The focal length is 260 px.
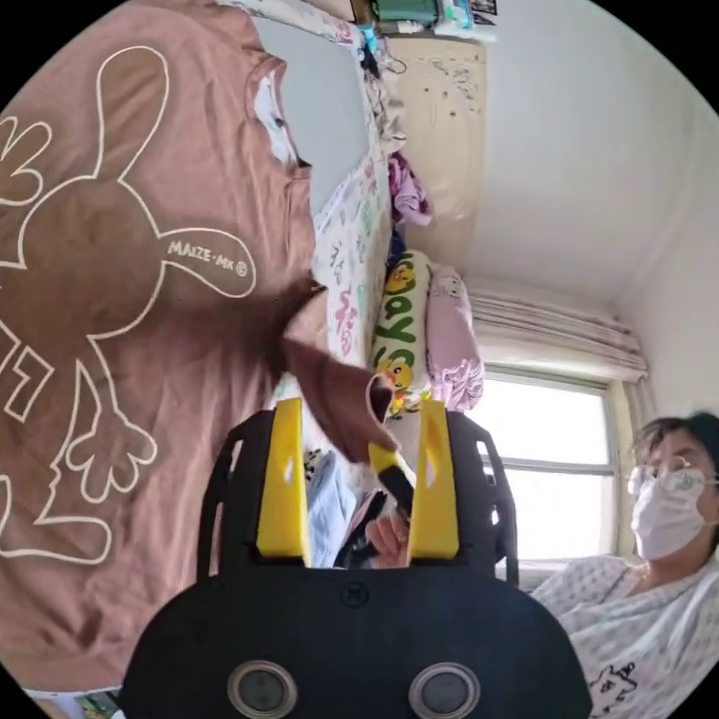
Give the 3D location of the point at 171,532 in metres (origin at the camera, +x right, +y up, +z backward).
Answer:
(-0.190, -0.165, -0.175)

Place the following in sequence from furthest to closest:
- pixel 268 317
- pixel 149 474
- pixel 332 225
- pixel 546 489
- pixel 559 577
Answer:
pixel 546 489 > pixel 559 577 > pixel 332 225 > pixel 268 317 > pixel 149 474

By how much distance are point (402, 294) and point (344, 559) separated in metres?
1.173

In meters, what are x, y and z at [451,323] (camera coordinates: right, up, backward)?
(0.430, 0.173, -1.160)

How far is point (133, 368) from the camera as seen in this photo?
0.514 feet

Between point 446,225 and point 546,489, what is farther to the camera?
point 446,225

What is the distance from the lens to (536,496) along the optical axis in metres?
1.370

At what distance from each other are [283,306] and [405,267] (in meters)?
1.184

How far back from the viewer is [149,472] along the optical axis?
0.165 metres

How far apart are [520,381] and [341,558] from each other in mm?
1853

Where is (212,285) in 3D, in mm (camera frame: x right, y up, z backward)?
(-152, 81, -239)

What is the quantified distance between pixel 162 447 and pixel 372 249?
1.040 m

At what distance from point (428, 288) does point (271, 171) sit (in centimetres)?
121.4

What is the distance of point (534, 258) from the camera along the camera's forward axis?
1716mm

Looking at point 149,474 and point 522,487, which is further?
point 522,487

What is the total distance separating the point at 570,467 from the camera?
1.412 meters

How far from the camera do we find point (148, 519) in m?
0.151

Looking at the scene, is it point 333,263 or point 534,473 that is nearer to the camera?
point 333,263

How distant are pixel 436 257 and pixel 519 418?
1461 millimetres

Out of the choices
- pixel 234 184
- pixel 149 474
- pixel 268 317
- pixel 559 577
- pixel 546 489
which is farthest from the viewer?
pixel 546 489

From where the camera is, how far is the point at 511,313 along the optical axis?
1783 millimetres

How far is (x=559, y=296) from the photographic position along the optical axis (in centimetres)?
181.7

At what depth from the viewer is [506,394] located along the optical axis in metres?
1.814
